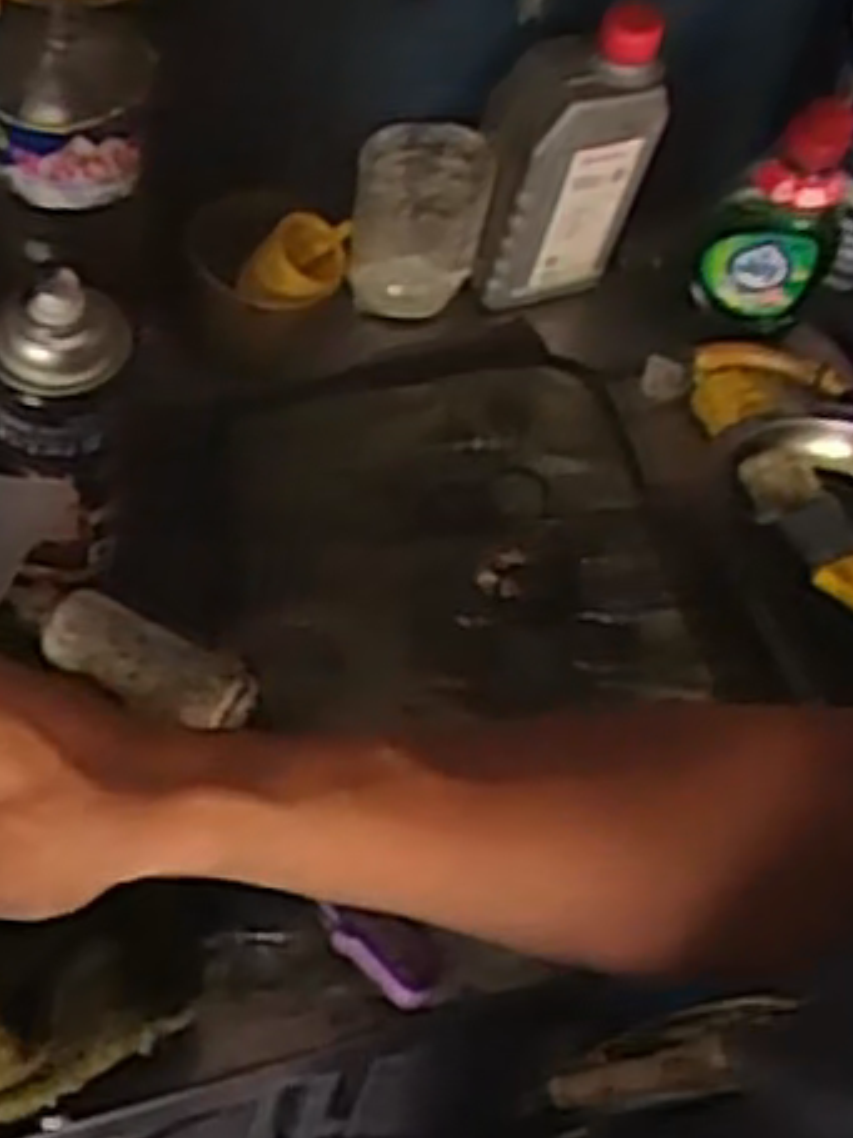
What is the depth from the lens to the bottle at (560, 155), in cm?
84.7
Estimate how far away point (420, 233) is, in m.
0.835
